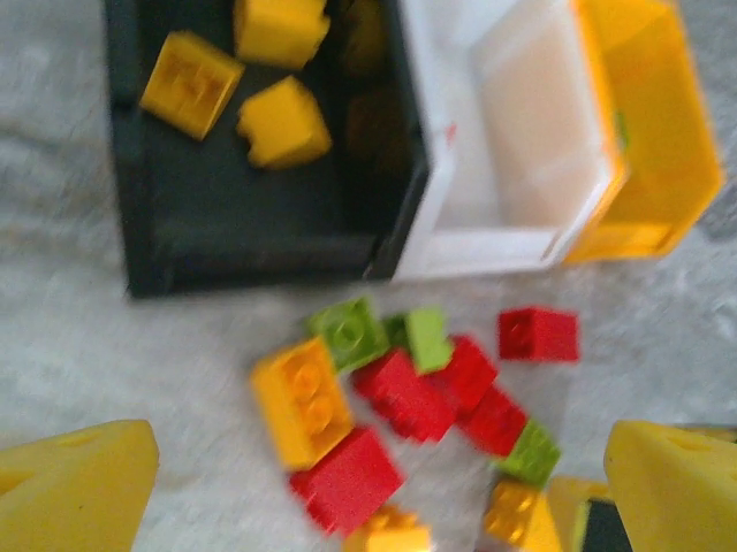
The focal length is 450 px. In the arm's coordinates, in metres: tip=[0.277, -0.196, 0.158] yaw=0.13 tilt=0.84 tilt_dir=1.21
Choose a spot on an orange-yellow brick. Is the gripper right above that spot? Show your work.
Orange-yellow brick: pixel (389, 531)
Spot straight below the gripper: (244, 420)
Error right in the picture ~ 0.062 m
Error up in the picture ~ -0.048 m
Picture right, in the arm's axes = (cos(yaw), sin(yaw)) = (cos(0.13), sin(0.13)) = (0.992, 0.130)
Picture up, in the arm's axes = (-sin(yaw), cos(yaw)) = (-0.130, 0.992)
Move = error right * picture right + error up * picture up = 0.062 * (0.992, 0.130) + (-0.048) * (-0.130, 0.992) = (0.068, -0.040) m
New position = tip + move = (0.277, -0.196) + (0.068, -0.040) = (0.345, -0.236) m
Distance to move = sqrt(0.068**2 + (-0.040)**2) = 0.079 m
Lined up (within 0.02 m)? 0.079 >= 0.02, so no
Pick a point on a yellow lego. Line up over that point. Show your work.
Yellow lego: pixel (192, 83)
Spot straight below the gripper: (244, 420)
Error right in the picture ~ -0.041 m
Error up in the picture ~ 0.154 m
Picture right, in the arm's axes = (cos(yaw), sin(yaw)) = (cos(0.13), sin(0.13)) = (0.992, 0.130)
Picture up, in the arm's axes = (-sin(yaw), cos(yaw)) = (-0.130, 0.992)
Move = error right * picture right + error up * picture up = -0.041 * (0.992, 0.130) + 0.154 * (-0.130, 0.992) = (-0.061, 0.147) m
New position = tip + move = (0.277, -0.196) + (-0.061, 0.147) = (0.216, -0.049) m
Distance to move = sqrt((-0.061)**2 + 0.147**2) = 0.159 m
Already lined up (within 0.02 m)? 0.159 >= 0.02, so no
